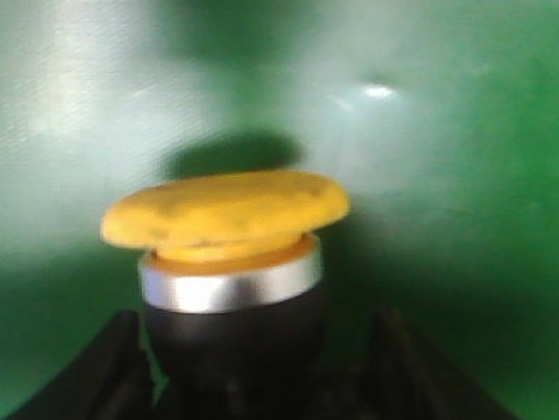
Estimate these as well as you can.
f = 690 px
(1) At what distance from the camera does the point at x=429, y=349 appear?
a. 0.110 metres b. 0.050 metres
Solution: a
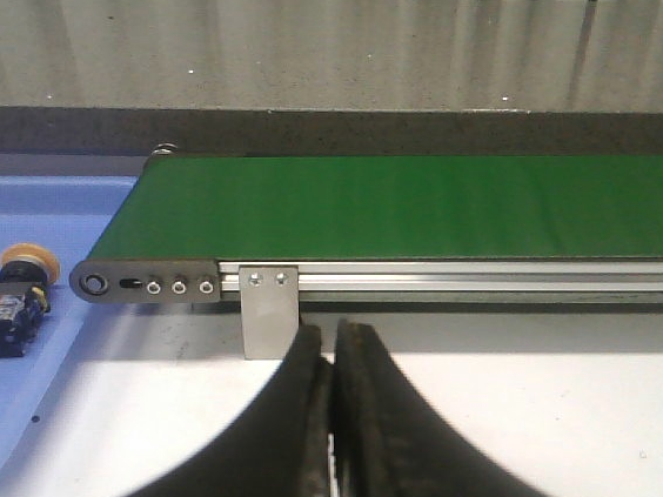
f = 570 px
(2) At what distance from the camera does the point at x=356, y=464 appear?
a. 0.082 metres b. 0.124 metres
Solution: a
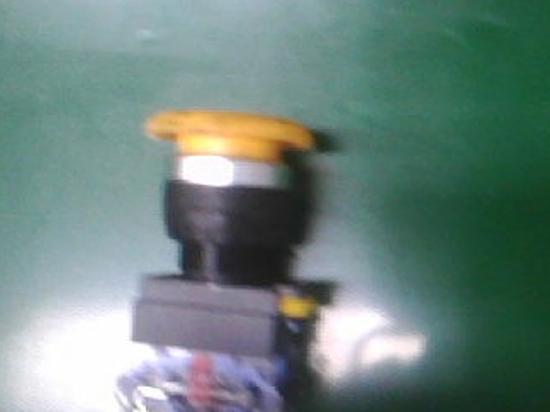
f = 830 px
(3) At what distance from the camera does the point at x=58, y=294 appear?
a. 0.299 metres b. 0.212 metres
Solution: b
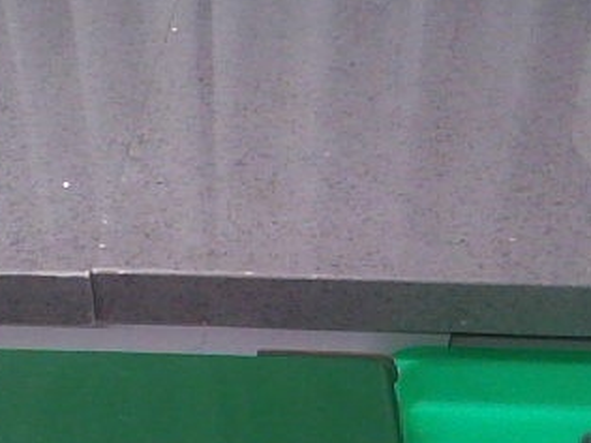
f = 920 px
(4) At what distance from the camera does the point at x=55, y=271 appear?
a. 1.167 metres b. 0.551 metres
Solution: b
